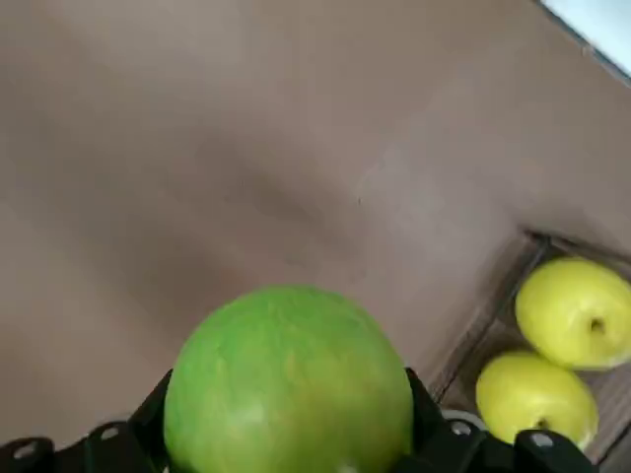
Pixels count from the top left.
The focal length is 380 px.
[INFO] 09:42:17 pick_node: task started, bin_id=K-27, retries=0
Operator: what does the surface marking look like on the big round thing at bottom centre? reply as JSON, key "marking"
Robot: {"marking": "mottled, with faint lighter streaks and patches"}
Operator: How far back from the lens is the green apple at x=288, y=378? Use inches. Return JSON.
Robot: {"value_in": 3.9}
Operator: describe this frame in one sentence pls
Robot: A black gripper holds a large green fruit above a brownish surface, with two yellow apples in a dark-edged box at the right.
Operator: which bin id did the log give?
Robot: The log gave bin id K-27.
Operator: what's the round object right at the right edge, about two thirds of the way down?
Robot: It's a yellow apple.
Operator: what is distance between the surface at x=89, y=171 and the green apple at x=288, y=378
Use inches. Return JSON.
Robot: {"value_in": 21.5}
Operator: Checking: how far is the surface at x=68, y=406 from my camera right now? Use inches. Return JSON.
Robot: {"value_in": 22.3}
